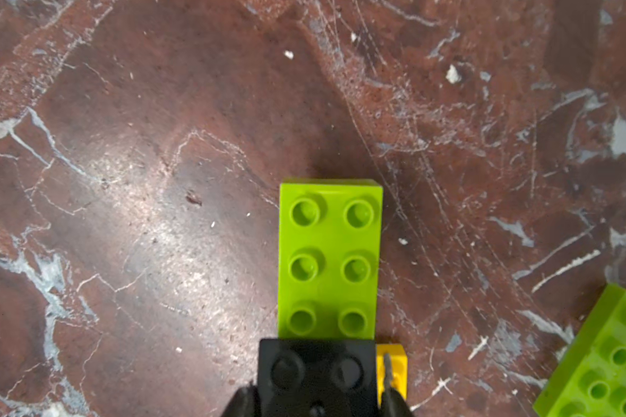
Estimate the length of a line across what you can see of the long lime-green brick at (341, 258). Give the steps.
Real size: about 3.1 cm
Edge pixels: (278, 258), (378, 259)
Apparent size = sqrt((378 - 278)^2 + (259 - 258)^2) = 100 px
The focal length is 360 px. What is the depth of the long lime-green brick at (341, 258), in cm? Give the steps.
Depth = focal length * real size / apparent size = 360 * 3.1 / 100 = 11.2 cm
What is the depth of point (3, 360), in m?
0.159
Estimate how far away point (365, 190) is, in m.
0.109
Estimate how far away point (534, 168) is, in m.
0.148
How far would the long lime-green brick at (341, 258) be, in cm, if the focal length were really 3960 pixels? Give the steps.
Depth = focal length * real size / apparent size = 3960 * 3.1 / 100 = 122.8 cm
